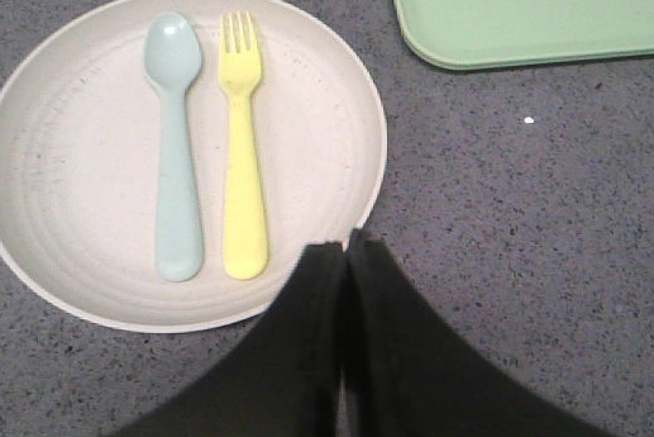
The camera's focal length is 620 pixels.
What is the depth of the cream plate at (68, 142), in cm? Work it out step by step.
Real span ≈ 19.9 cm
Edges: (25, 282), (328, 29)
Span in pixels = √((328 - 25)² + (282 - 29)²) = 395 px
Distance = focal length · real span / span in pixels = 620 · 19.9 / 395 = 31.2 cm
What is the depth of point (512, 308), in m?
0.305
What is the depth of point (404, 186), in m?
0.337
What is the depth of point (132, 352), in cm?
28.5
